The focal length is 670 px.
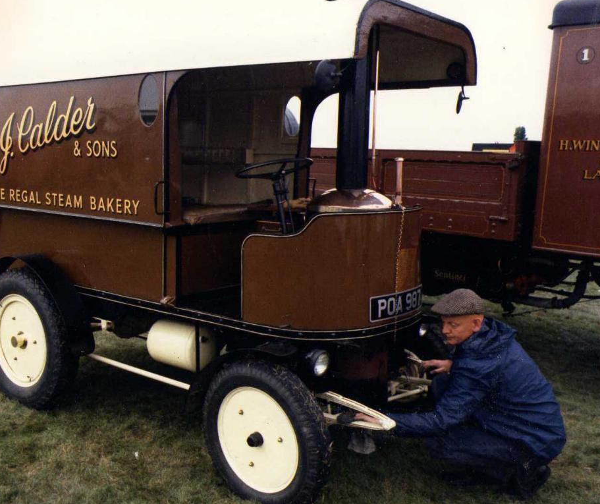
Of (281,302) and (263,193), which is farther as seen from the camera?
(263,193)

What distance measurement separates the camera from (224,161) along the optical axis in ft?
15.6

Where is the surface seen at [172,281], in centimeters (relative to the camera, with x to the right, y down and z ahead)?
(-73, 17, 382)

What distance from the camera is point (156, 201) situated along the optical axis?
12.2 ft

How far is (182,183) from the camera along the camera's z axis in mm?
4637

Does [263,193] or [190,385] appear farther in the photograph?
[263,193]

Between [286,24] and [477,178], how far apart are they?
2956 millimetres

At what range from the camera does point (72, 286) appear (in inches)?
171

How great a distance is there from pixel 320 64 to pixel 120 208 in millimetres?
1625

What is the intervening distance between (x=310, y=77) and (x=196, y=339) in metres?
1.82

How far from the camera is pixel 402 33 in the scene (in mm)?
3824

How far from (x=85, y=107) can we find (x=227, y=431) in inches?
84.8

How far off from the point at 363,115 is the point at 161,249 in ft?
4.52

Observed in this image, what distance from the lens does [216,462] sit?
3.54 metres

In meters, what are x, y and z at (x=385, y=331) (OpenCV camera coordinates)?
(0.44, 0.41, 3.41)

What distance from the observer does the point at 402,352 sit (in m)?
4.00

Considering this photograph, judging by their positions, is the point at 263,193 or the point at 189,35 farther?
the point at 263,193

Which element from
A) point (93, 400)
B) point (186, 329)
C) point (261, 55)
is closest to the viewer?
point (261, 55)

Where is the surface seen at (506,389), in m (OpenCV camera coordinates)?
(1.05, 0.69, 3.39)

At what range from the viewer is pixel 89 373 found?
527 cm

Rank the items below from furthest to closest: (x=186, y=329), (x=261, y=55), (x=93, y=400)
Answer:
1. (x=93, y=400)
2. (x=186, y=329)
3. (x=261, y=55)

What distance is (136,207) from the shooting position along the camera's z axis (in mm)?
3866

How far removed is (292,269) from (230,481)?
3.89ft
